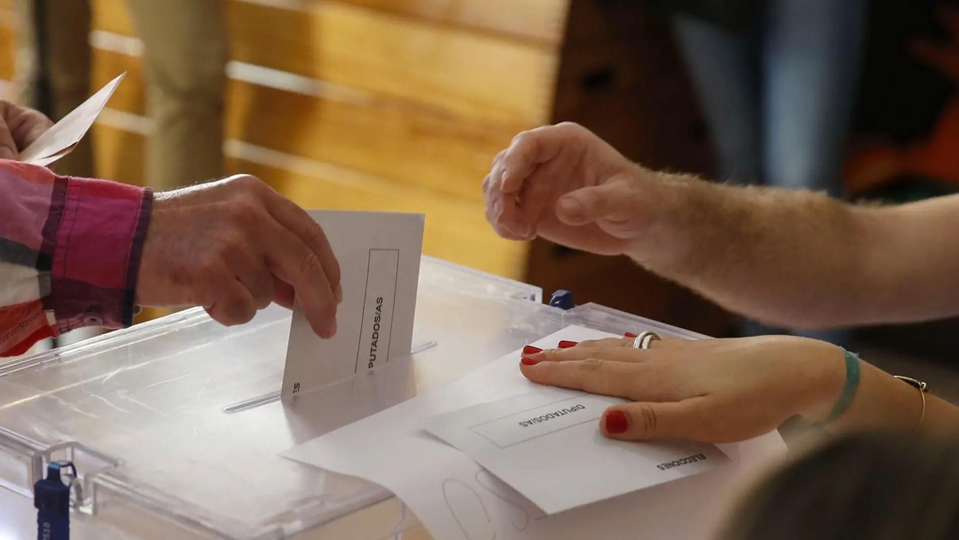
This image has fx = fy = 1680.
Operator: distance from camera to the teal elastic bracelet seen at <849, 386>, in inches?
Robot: 41.4 inches.
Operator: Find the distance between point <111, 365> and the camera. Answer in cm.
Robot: 110.6 centimeters.
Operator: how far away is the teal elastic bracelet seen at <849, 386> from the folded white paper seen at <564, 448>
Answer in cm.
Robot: 19.4 centimeters.
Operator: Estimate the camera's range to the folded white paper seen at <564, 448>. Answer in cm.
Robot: 99.1 centimeters.
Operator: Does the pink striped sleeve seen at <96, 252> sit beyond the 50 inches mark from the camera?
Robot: No.
